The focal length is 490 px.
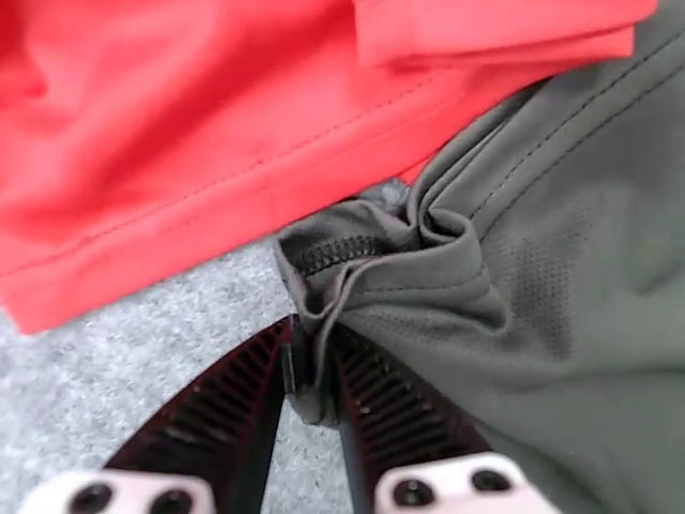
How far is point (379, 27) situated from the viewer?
0.09m

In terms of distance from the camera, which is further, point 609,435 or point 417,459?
point 609,435

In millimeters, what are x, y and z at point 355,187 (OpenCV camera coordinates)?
(6, -15, 120)

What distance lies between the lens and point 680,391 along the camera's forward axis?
148 mm

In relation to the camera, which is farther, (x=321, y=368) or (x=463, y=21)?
(x=321, y=368)

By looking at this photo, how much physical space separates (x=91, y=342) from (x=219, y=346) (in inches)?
1.40

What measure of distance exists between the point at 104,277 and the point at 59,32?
0.185 ft

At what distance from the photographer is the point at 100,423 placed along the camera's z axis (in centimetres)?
14.7

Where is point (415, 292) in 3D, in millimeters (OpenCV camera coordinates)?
(23, 11, 132)

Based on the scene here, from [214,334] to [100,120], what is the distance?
6.7 cm

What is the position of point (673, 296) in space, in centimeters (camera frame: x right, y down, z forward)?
(9.7, 1.3, 13.8)

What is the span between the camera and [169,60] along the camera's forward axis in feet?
0.30

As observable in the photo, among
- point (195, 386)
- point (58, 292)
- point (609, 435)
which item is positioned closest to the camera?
point (195, 386)

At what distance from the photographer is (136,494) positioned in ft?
0.23

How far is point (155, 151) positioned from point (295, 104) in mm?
33

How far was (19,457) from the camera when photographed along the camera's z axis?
14.9 cm

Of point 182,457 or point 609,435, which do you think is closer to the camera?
point 182,457

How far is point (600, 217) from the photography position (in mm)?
132

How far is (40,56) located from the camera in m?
0.10

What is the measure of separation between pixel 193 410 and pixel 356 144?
0.221 feet

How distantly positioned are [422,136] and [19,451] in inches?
5.88

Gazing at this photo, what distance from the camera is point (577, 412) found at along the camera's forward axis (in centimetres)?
14.9

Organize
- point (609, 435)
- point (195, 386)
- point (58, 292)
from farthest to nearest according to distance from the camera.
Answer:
point (609, 435) > point (58, 292) > point (195, 386)
